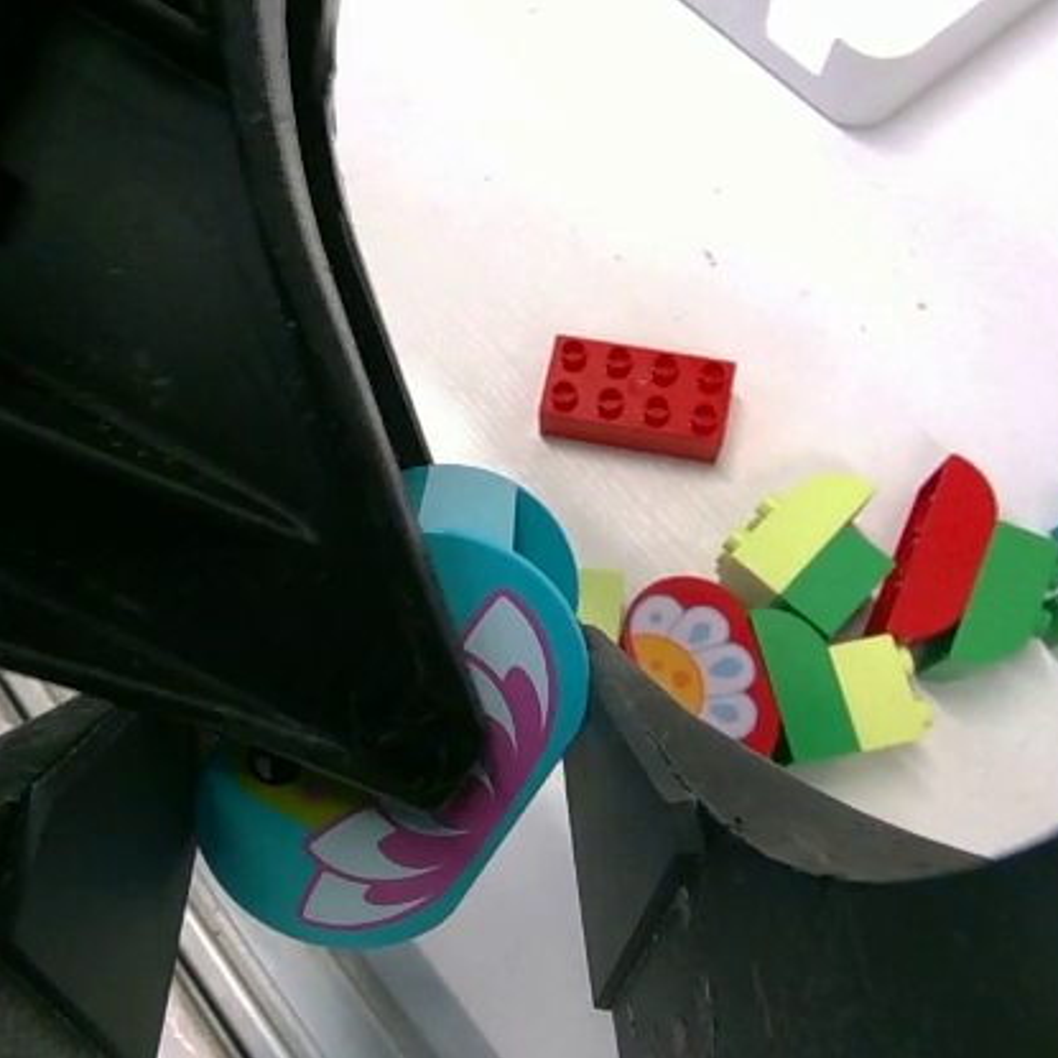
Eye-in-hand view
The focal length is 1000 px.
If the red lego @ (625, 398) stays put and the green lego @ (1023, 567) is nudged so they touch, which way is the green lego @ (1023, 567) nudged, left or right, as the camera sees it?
left
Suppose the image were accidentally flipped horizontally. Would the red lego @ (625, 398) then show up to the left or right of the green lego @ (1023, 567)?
right
